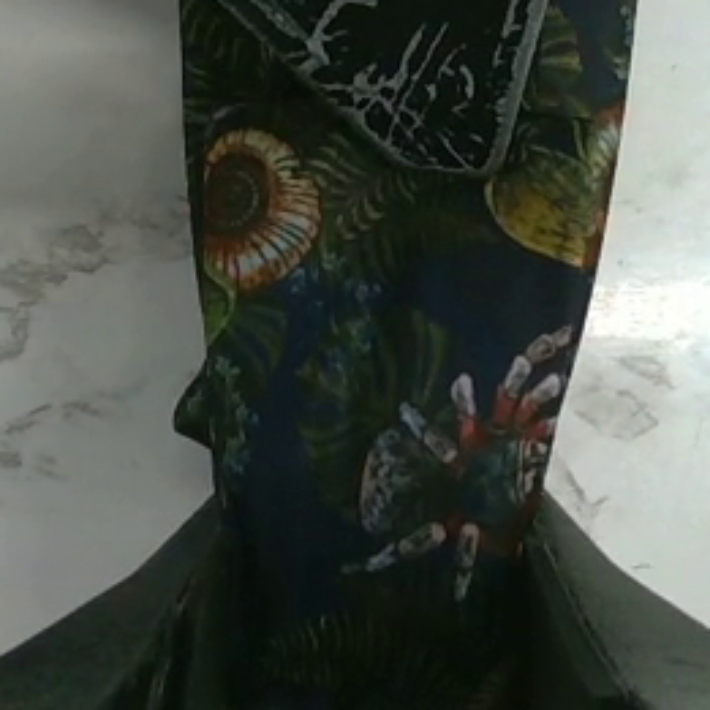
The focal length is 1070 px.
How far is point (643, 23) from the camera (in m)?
0.13
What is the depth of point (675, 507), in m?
0.15
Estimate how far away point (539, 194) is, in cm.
11.5
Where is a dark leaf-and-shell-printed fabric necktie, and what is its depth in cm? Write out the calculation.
Pixel: (393, 311)
Endpoints: (191, 207), (597, 252)
Apparent span = sqrt((597 - 191)^2 + (252 - 207)^2) = 408 px
Actual span: about 4.5 cm
Distance from the camera = focal length * actual span / apparent span = 1070 * 4.5 / 408 = 11.8 cm
